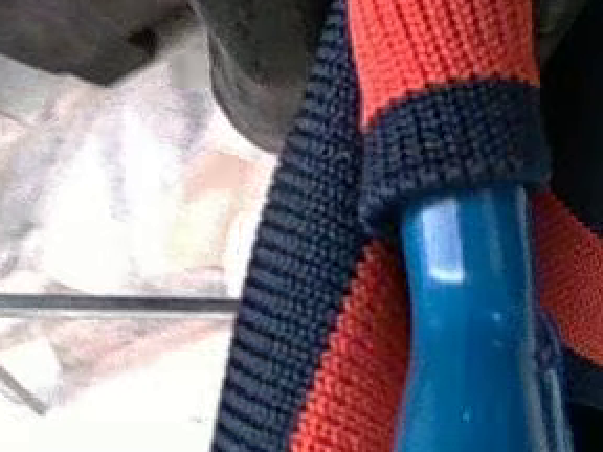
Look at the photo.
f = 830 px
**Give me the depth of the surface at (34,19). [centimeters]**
approximately 118.6 centimeters

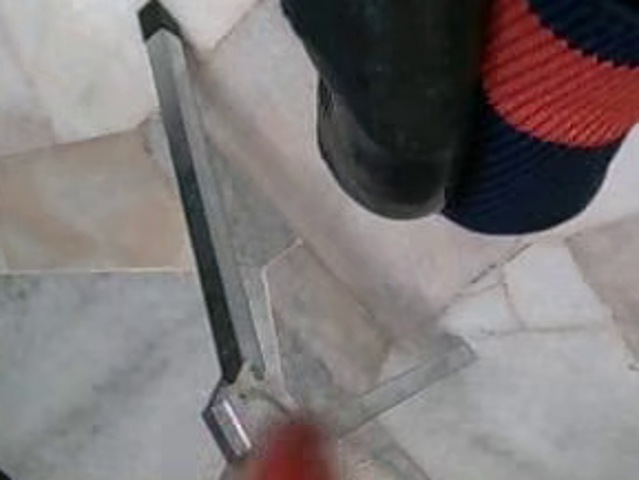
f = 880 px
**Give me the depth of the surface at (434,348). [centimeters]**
approximately 83.9 centimeters

